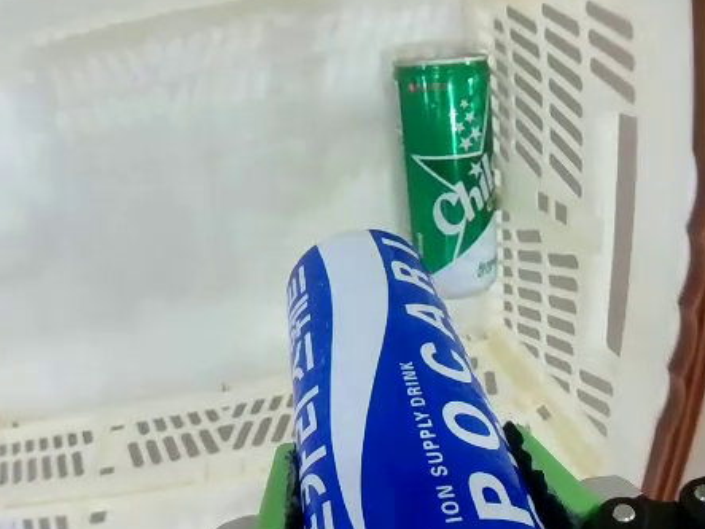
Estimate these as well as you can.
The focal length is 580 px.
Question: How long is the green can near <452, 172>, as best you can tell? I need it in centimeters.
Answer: about 12.9 cm

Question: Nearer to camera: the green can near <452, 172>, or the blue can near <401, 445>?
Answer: the blue can

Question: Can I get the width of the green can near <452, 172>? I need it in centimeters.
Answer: about 4.9 cm

